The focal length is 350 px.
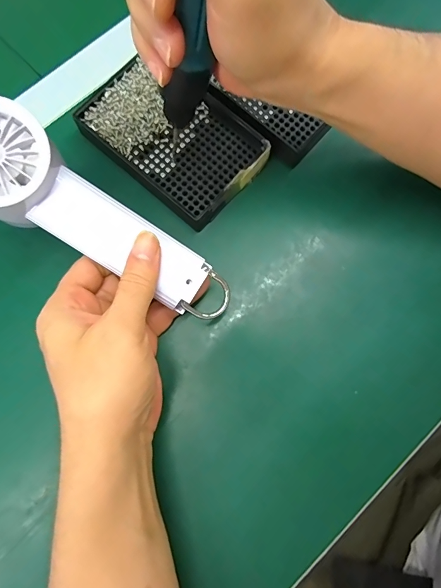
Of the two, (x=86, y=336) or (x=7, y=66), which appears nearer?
(x=86, y=336)

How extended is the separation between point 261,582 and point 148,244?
273 mm

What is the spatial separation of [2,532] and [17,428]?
0.083 m

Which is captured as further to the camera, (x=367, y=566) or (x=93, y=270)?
(x=367, y=566)

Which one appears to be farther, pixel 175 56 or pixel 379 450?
pixel 379 450

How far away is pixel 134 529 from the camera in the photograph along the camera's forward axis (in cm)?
19.5

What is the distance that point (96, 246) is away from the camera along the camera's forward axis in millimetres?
228

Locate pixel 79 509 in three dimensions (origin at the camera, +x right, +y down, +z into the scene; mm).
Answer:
(-74, 112, 184)

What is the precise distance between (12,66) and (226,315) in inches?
12.17

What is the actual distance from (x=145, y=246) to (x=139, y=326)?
50 mm

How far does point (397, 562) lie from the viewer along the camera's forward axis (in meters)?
0.362

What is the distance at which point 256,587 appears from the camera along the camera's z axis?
271 mm

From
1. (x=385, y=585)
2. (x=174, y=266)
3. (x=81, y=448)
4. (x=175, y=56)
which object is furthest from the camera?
(x=385, y=585)

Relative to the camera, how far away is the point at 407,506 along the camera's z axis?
0.381 meters

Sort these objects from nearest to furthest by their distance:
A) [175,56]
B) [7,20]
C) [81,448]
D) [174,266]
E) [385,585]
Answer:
1. [175,56]
2. [81,448]
3. [174,266]
4. [7,20]
5. [385,585]

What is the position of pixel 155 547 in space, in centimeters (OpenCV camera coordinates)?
(-3.8, 14.7, 20.5)

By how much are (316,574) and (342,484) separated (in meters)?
0.126

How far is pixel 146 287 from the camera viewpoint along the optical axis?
210 mm

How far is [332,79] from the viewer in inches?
7.16

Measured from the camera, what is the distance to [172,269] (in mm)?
231

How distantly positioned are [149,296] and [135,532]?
0.431 ft

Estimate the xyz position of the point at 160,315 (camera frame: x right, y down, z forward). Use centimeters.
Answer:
(-4.5, 1.6, 26.2)

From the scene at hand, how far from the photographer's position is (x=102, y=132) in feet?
0.929
